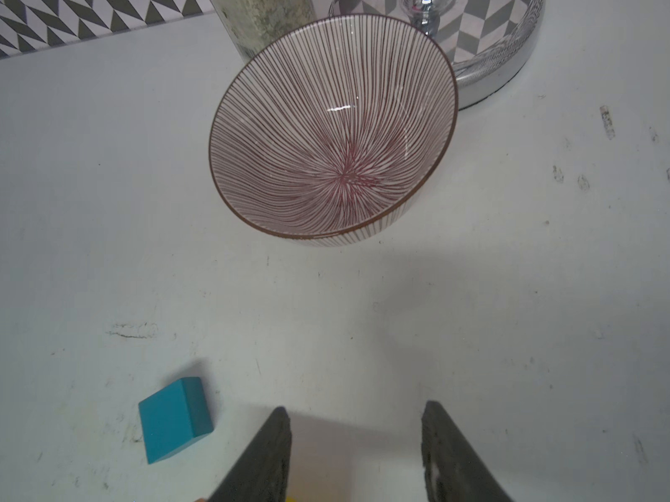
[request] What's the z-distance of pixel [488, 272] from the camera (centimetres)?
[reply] About 14.4 centimetres.
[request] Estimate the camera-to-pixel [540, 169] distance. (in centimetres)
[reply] About 15.6 centimetres.
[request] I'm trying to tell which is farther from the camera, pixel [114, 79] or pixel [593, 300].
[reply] Pixel [114, 79].
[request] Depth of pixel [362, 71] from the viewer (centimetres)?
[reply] About 15.7 centimetres.
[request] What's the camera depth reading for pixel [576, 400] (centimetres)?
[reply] About 11.5 centimetres.
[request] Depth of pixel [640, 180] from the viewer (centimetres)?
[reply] About 14.1 centimetres.
